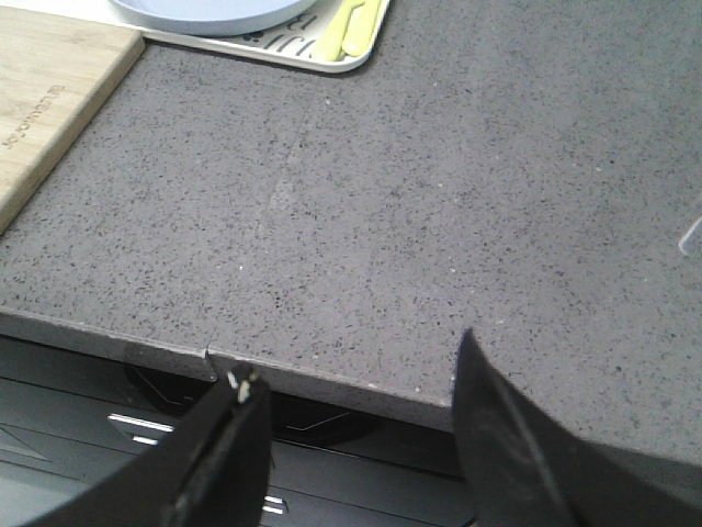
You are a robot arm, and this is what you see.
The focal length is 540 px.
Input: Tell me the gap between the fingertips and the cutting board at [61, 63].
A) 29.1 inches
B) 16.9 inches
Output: B
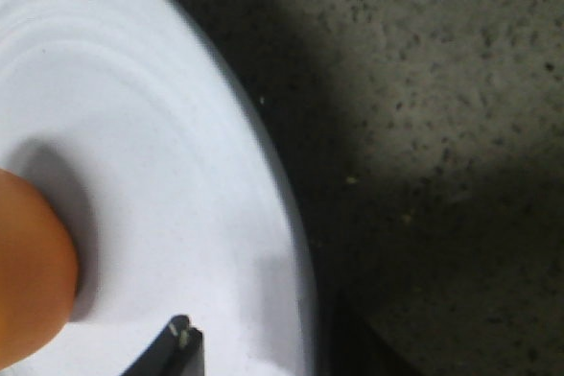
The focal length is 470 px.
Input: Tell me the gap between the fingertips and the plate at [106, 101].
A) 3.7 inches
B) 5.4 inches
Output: A
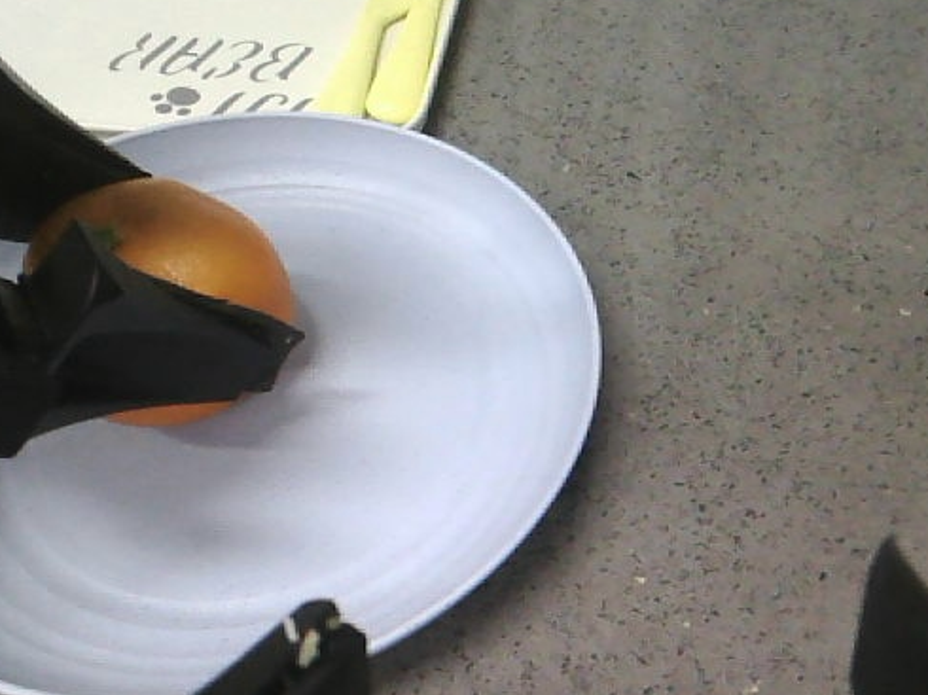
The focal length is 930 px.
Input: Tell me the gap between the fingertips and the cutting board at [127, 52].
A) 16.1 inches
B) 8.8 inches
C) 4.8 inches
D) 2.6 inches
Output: A
